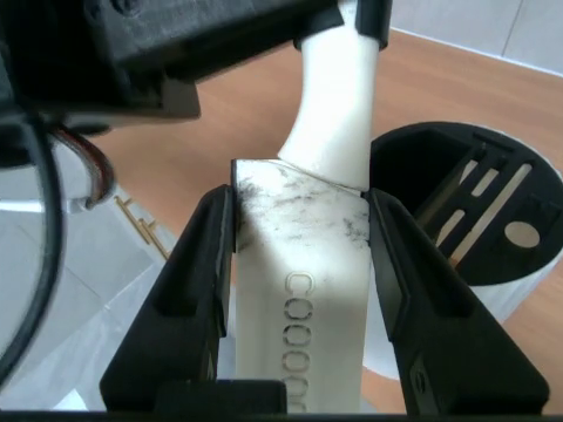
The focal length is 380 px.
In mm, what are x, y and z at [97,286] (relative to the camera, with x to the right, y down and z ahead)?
(-606, 250, 1248)

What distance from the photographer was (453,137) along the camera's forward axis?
29.6 centimetres

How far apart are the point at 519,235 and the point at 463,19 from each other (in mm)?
574

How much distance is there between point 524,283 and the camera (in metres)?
0.227

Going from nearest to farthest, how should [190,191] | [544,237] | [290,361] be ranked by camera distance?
[290,361] < [544,237] < [190,191]

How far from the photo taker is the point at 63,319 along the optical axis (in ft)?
3.982

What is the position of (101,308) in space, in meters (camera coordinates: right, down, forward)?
(-0.621, 0.338, 1.305)

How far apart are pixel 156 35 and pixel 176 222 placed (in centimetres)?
43.9

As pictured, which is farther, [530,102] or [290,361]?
[530,102]

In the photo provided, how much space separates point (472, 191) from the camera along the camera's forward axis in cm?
27.7

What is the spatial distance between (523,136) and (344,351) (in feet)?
1.929

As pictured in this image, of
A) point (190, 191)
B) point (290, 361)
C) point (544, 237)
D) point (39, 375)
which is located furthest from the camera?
point (39, 375)

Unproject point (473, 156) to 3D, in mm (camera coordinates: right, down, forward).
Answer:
(143, -41, 291)

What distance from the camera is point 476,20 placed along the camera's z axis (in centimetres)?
66.2

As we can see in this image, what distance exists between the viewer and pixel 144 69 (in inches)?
5.47

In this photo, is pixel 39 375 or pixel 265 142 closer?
pixel 265 142

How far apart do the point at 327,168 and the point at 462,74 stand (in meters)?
0.699

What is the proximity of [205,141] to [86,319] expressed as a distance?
37.72 inches

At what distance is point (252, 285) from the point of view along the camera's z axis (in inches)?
4.87

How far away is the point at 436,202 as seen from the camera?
26.7 centimetres

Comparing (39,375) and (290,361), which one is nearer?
(290,361)

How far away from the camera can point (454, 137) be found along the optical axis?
29.5cm

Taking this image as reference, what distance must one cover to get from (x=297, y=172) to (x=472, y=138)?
0.222 meters
